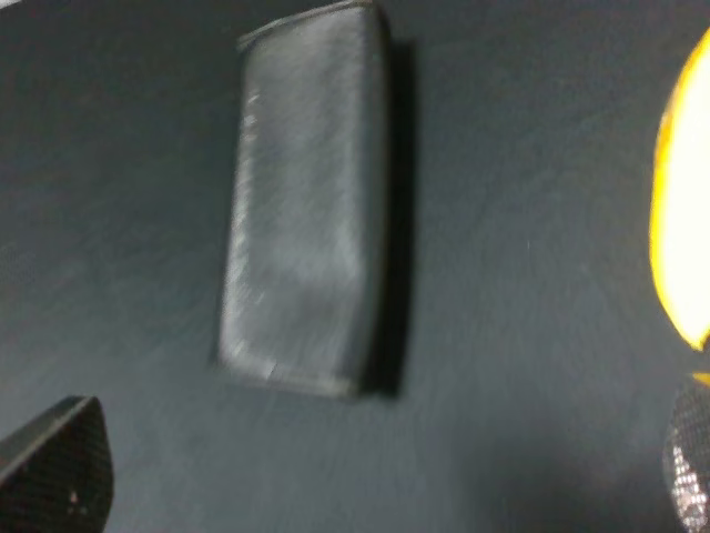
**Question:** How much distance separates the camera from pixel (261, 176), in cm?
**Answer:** around 30.1 centimetres

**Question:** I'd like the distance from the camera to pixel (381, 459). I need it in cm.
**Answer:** around 29.8 centimetres

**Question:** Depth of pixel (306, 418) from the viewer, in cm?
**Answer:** around 30.4 centimetres

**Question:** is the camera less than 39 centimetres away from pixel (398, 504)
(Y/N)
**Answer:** Y

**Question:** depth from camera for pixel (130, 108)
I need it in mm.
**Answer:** around 341 millimetres

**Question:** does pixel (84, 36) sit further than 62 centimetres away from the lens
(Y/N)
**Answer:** N

